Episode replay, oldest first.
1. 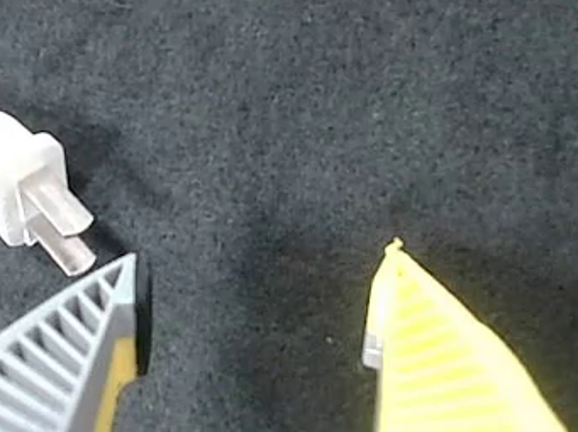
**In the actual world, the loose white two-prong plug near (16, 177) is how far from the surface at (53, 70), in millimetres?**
29 mm

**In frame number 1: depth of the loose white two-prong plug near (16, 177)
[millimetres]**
132 mm

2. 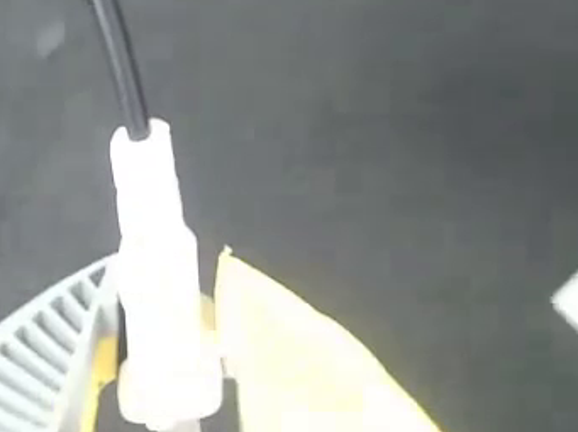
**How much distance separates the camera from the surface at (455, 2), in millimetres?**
254 mm

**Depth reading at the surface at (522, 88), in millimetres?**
262 mm

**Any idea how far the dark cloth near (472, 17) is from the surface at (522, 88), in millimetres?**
29 mm

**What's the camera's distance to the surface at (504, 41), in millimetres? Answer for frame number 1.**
134 mm

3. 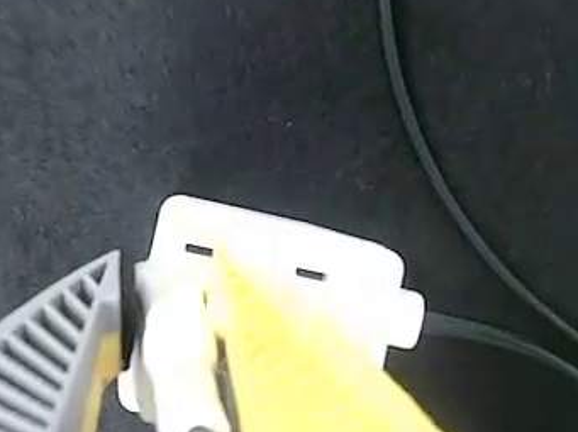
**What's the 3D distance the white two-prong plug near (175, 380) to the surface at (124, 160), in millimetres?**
67 mm

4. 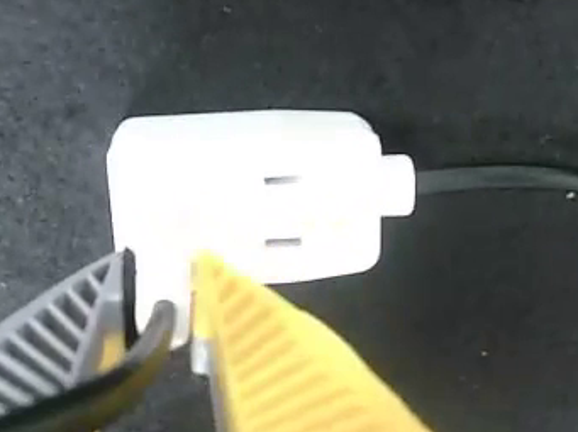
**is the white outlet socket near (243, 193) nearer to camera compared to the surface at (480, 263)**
yes

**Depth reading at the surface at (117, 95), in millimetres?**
150 mm

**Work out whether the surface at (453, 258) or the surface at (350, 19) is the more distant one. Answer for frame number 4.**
the surface at (453, 258)

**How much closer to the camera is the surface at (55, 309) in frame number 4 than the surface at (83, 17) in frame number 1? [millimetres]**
41 mm

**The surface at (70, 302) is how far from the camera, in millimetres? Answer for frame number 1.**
108 mm

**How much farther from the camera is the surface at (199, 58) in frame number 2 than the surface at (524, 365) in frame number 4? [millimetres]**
60 mm

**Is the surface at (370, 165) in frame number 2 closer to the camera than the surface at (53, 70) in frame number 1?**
no

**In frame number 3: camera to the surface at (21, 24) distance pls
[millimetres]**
154 mm

